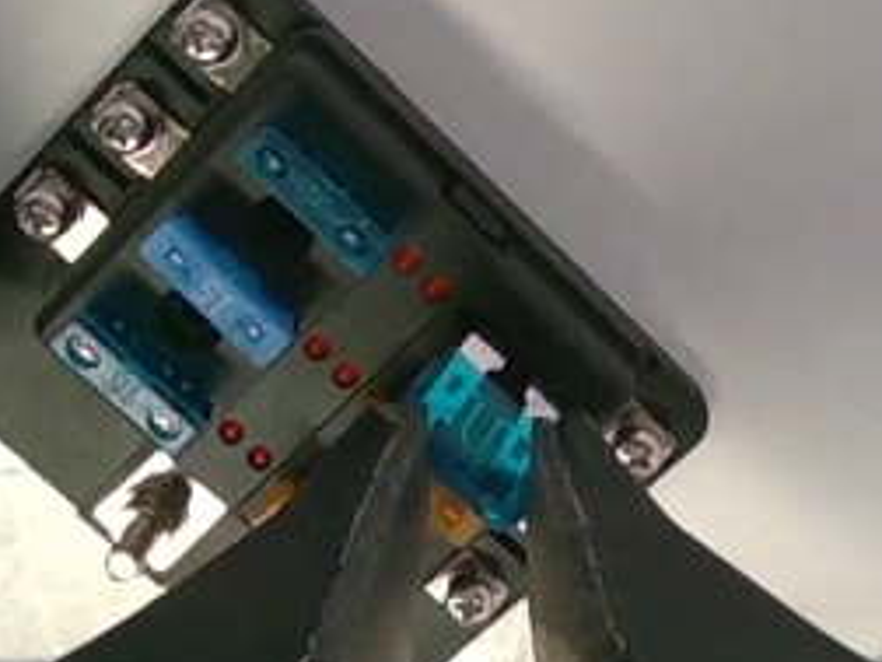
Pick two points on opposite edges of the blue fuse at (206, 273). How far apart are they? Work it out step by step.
True size: about 2.0 cm
Opposite edges: (159, 229), (285, 346)
Apparent size = sqrt((285 - 159)^2 + (346 - 229)^2) = 172 px
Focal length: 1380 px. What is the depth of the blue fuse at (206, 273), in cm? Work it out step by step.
Depth = focal length * true size / apparent size = 1380 * 2.0 / 172 = 16.0 cm
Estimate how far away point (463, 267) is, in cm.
16.6
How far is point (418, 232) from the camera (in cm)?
16.5
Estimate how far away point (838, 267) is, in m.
0.175
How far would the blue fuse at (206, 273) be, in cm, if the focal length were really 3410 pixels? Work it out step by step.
Depth = focal length * true size / apparent size = 3410 * 2.0 / 172 = 39.7 cm
